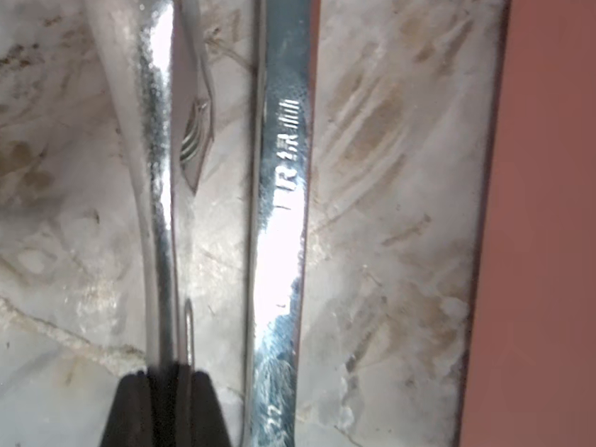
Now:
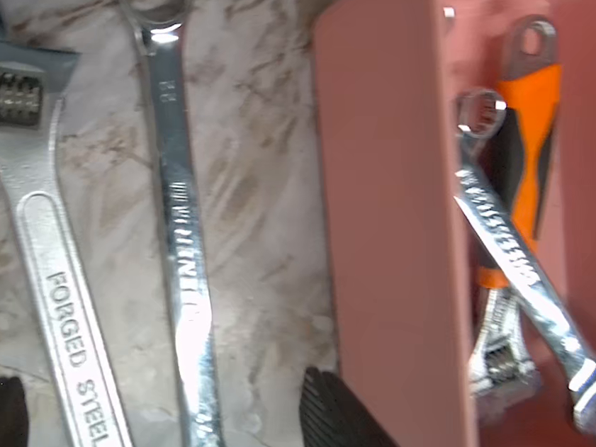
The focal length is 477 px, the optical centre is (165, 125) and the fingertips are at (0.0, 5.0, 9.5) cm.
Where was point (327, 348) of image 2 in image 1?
[453, 337]
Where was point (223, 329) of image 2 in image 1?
[324, 301]
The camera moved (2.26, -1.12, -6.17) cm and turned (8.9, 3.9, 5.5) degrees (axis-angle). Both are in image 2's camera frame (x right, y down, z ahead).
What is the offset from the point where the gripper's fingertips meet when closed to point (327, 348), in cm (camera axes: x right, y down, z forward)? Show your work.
In image 1: (453, 337)
Lens distortion: small
Corrected for the turn = (453, 337) rotated by (-8.9, -3.9, -5.5) degrees = (454, 392)
Disparity in x = 454 − 327 = 127 px
Pixels from centre = 454 − 165 = 289 px
Depth = (focal length × move right − pixels from centre × move ahead) / disparity = (477 × 2.26 − 289 × (-6.17)) / 127 = (1078.02 − (-1783.13)) / 127 = 2861.15 / 127 = 22.5 cm
Right of the camera ≈ 7.6 cm
Down from the camera ≈ 9.8 cm
From the fingertips = (right, down, depth) − fingertips = (7.6, 9.8, 22.5) − (0.0, 5.0, 9.5) = (7.6, 4.8, 13.0) cm
Would the fingertips close on that exact spot? no
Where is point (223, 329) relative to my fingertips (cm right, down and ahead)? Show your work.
In image 1: (324, 301)
Lens distortion: small
Corrected for the turn = (324, 301) rotated by (-8.9, -3.9, -5.5) degrees = (319, 370)
Disparity in x = 319 − 223 = 96 px
Pixels from centre = 319 − 165 = 154 px
Depth = (focal length × move right − pixels from centre × move ahead) / disparity = (477 × 2.26 − 154 × (-6.17)) / 96 = (1078.02 − (-950.18)) / 96 = 2028.2 / 96 = 21.1 cm
Right of the camera ≈ 2.6 cm
Down from the camera ≈ 8.4 cm
From the fingertips = (right, down, depth) − fingertips = (2.6, 8.4, 21.1) − (0.0, 5.0, 9.5) = (2.6, 3.4, 11.6) cm
Would the fingertips close on that exact spot? no
